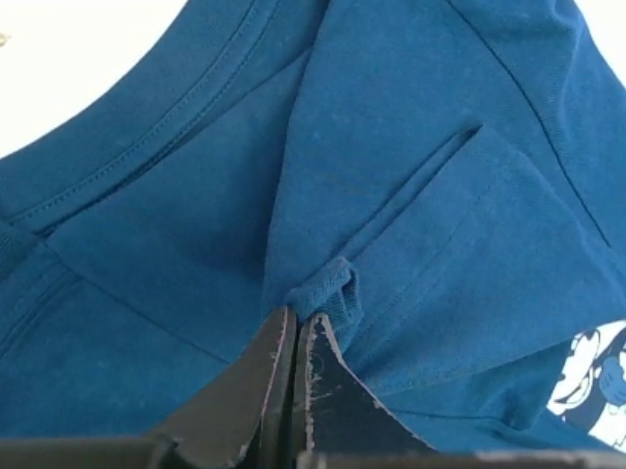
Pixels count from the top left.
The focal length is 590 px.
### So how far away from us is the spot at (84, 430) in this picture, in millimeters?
Roughly 189 millimeters.

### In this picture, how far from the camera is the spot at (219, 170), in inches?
That's 7.9 inches.

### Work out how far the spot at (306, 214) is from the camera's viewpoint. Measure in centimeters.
Depth: 19.7 centimeters.

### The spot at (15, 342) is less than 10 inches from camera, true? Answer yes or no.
yes

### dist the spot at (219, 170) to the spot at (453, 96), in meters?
About 0.093 meters.

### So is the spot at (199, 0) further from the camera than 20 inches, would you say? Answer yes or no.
no

